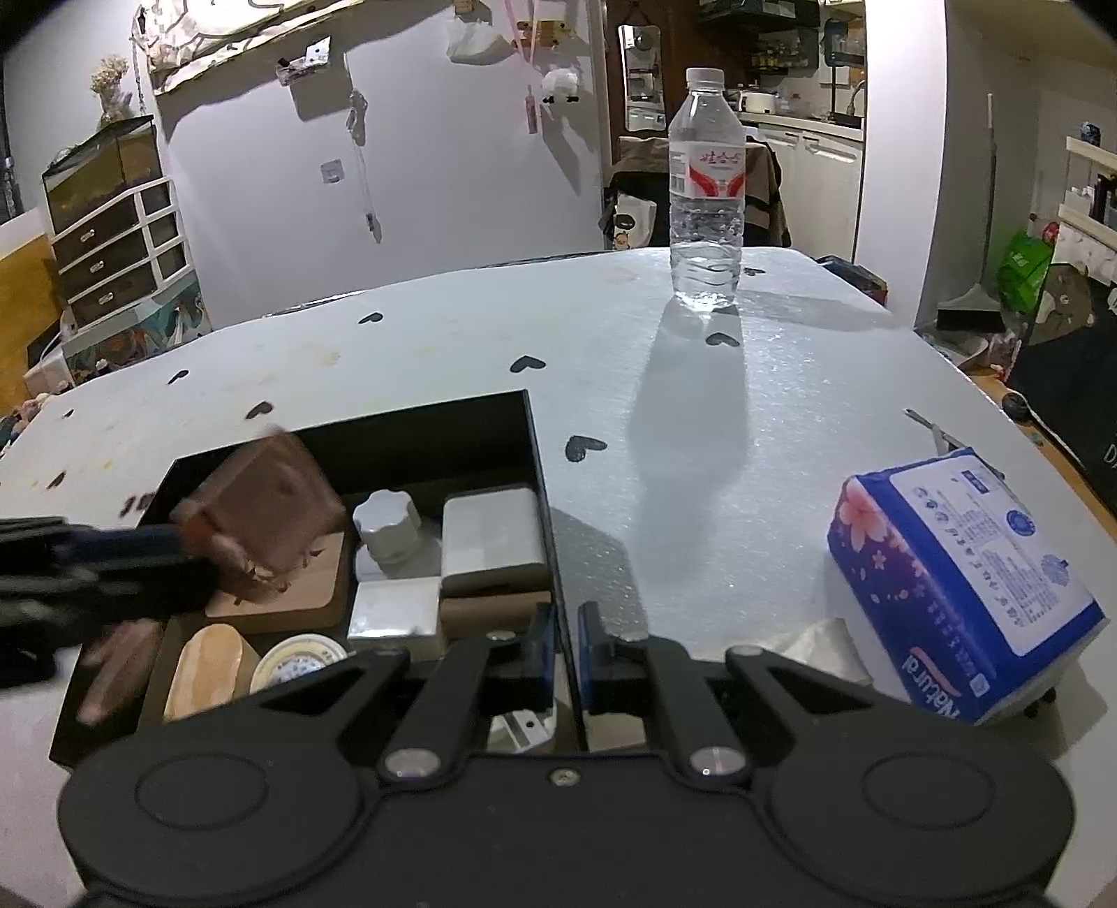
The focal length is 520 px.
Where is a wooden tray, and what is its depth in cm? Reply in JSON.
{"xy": [308, 601], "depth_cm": 20.1}
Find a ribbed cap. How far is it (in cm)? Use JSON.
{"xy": [386, 521], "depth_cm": 21.3}
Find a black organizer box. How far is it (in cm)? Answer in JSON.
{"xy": [465, 438], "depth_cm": 23.5}
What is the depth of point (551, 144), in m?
1.039
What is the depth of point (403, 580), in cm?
20.6
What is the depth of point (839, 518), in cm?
20.6
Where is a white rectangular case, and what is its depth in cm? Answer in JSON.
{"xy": [493, 538], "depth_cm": 21.2}
